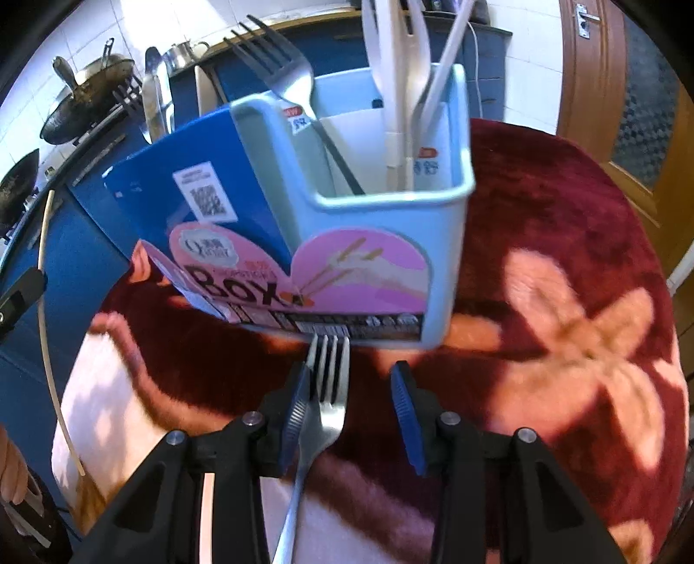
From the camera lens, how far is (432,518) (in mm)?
81

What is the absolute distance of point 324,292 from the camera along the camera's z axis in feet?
0.338

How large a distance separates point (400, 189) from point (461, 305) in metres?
0.083

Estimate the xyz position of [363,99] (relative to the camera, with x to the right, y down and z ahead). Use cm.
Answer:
(0.7, -8.9, 9.3)

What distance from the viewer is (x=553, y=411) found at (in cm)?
9.0

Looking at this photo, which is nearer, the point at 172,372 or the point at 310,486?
the point at 310,486

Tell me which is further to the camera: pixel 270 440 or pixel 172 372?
pixel 172 372

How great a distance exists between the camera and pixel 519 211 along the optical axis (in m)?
0.162

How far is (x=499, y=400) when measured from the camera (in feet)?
0.336

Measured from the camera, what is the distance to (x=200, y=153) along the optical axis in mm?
61

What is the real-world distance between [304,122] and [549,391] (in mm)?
173

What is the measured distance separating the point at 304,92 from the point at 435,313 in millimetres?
117

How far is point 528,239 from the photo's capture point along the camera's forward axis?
5.82 inches

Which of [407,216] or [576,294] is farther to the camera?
[576,294]

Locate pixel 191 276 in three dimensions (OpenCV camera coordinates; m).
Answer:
(-0.079, -0.012, 0.117)

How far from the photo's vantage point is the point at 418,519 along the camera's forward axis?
8.2cm

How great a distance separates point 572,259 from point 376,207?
0.158 m

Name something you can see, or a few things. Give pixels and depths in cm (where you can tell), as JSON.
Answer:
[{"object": "holder", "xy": [443, 243], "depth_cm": 8.0}, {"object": "chopstick", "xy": [43, 330]}, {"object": "metal fork", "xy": [332, 391], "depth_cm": 12.2}]
